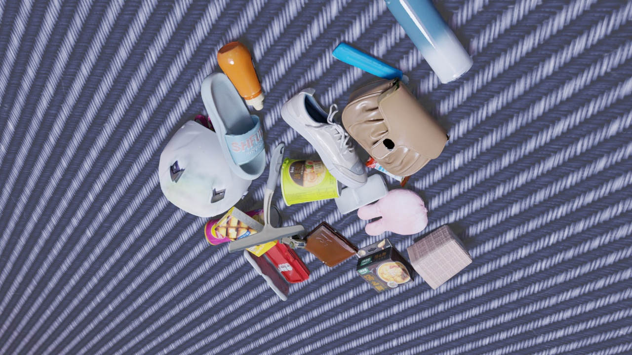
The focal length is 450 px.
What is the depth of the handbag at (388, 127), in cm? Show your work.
Edges: (359, 88), (425, 165)
True size ≈ 19.9 cm
Size in pixels = √((425 − 359)² + (165 − 88)²) = 101 px
Distance = focal length × true size / size in pixels = 450 × 19.9 / 101 = 88.7 cm
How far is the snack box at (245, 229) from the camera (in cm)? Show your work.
Edges: (221, 217), (272, 247)
True size ≈ 14.6 cm
Size in pixels = √((272 − 221)² + (247 − 217)²) = 59 px
Distance = focal length × true size / size in pixels = 450 × 14.6 / 59 = 111.4 cm
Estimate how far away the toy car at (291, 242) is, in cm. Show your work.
Edges: (280, 242), (305, 240)
True size ≈ 6.5 cm
Size in pixels = √((305 − 280)² + (242 − 240)²) = 25 px
Distance = focal length × true size / size in pixels = 450 × 6.5 / 25 = 117.0 cm
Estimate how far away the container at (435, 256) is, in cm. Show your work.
Edges: (415, 270), (459, 239)
True size ≈ 12.5 cm
Size in pixels = √((459 − 415)² + (270 − 239)²) = 54 px
Distance = focal length × true size / size in pixels = 450 × 12.5 / 54 = 104.2 cm
